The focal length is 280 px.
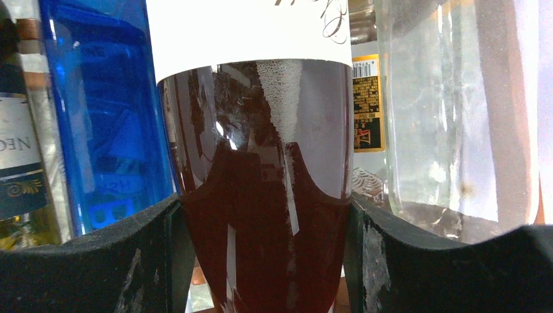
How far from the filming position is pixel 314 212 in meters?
0.096

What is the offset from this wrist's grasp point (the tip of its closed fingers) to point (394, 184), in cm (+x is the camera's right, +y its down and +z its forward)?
(9.4, 0.4, 7.1)

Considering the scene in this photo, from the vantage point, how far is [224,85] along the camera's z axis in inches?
3.30

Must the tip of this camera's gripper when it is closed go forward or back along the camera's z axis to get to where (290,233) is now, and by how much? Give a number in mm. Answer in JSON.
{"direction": "back", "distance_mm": 55}

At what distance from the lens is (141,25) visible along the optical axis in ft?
0.625

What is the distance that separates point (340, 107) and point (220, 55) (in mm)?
43

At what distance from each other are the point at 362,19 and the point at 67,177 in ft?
0.734

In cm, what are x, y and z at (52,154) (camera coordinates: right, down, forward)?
(-17.5, 0.0, 21.4)

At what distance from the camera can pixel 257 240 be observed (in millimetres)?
93

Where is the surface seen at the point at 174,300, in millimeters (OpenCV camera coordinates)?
(-41, 55, 106)

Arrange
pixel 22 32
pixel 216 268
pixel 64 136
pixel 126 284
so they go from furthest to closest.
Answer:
1. pixel 22 32
2. pixel 64 136
3. pixel 216 268
4. pixel 126 284

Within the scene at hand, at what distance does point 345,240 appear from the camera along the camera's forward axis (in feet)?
0.377

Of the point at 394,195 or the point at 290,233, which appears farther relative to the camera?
the point at 394,195

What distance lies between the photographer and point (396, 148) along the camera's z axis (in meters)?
0.219

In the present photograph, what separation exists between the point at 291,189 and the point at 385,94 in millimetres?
152

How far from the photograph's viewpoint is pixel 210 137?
88 millimetres

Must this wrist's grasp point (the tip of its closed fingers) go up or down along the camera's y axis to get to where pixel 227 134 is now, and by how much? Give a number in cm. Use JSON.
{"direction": "up", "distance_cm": 2.5}

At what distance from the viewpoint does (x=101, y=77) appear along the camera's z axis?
0.174 metres

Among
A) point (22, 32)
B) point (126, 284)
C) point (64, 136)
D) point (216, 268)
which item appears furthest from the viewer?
point (22, 32)

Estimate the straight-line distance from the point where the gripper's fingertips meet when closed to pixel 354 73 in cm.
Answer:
11.9

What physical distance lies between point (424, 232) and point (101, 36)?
0.670 ft

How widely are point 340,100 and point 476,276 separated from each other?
0.065 m

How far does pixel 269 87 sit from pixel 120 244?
0.058 metres

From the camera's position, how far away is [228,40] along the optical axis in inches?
3.23

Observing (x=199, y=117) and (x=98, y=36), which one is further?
(x=98, y=36)

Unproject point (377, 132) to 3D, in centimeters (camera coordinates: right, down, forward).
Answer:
(7.2, -1.7, 21.3)

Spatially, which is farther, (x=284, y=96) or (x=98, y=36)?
(x=98, y=36)
